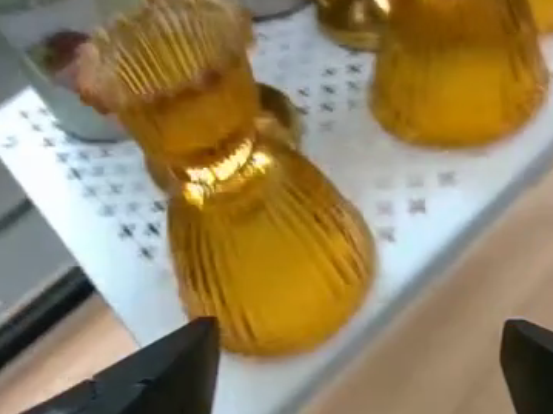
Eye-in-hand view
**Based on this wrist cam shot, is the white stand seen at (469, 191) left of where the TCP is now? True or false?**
false

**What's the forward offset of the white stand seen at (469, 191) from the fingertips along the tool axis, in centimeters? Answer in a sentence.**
Counting only the direction the gripper points, the white stand seen at (469, 191) is ahead of the jaw tips by 7.7 centimeters.

